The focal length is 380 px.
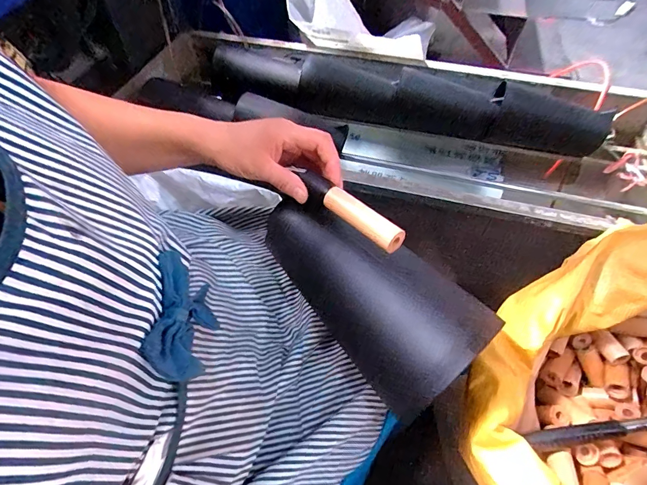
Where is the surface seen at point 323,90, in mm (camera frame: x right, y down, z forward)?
(1, -442, 1094)

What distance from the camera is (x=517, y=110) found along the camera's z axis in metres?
0.876

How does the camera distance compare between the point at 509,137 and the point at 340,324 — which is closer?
the point at 340,324

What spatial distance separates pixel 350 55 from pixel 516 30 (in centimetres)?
165.3

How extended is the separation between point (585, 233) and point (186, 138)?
650mm

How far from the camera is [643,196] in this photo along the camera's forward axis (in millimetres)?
801

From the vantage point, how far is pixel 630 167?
0.829 metres

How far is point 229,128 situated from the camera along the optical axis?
37.4 cm

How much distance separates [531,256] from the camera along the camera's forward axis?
720 mm

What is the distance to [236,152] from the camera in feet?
1.208

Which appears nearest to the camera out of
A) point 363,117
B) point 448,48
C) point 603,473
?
point 603,473

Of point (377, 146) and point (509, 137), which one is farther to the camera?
point (377, 146)

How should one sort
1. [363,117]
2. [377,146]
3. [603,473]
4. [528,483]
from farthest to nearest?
[377,146] > [363,117] > [603,473] > [528,483]

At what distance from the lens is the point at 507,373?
14.41 inches

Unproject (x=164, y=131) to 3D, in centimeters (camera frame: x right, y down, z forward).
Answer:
(-16.3, -11.4, 38.7)

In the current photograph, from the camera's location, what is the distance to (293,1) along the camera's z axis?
3.989 feet

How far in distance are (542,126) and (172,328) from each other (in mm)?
933

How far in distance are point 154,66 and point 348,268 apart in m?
0.984

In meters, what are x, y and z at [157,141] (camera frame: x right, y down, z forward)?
(-0.175, -0.106, 0.396)

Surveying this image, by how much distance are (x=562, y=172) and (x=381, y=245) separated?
80.7 centimetres

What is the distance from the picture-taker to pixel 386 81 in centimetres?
102.5

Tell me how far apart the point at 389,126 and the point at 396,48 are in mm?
238
